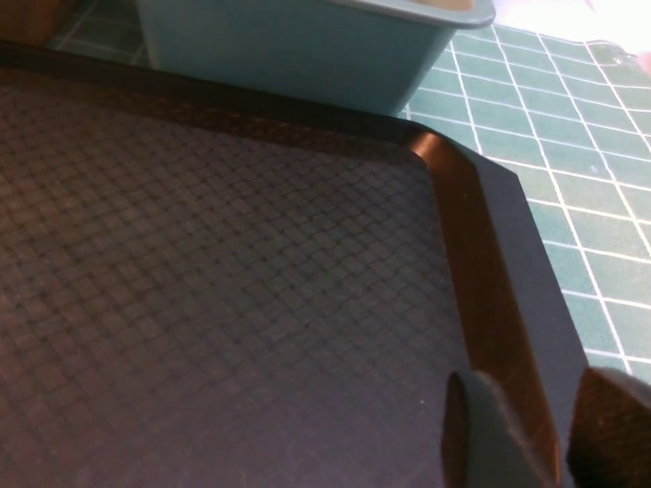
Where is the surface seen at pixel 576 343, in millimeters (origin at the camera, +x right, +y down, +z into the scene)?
(104, 41, 258)

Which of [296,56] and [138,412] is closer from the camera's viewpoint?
[138,412]

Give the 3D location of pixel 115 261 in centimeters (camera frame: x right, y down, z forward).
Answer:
(-9.3, 0.8, 27.1)

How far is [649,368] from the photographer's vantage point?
305 millimetres

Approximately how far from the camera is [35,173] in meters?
0.30

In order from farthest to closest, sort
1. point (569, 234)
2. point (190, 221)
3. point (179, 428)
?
point (569, 234) > point (190, 221) > point (179, 428)

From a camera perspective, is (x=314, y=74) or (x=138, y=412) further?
(x=314, y=74)

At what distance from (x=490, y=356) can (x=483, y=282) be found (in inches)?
1.60

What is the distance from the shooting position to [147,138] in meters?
0.34

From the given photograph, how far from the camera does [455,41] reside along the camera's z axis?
55.5cm

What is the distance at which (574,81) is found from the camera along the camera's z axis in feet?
1.79

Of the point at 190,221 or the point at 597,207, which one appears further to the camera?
the point at 597,207

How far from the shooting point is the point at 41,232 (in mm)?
273

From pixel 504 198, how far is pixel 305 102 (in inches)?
5.55

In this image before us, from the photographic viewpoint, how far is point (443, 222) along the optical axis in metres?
0.35

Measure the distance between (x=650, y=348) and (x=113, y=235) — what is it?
0.27 m

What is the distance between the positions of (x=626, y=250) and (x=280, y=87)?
23.4 cm

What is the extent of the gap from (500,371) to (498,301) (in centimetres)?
3.4

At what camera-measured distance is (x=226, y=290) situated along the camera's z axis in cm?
27.2

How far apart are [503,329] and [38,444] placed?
0.611ft

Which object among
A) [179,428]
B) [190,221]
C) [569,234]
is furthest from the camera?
[569,234]

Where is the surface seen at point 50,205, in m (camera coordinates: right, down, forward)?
(-0.129, -0.018, 0.287)

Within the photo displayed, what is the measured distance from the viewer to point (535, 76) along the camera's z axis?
0.53 m
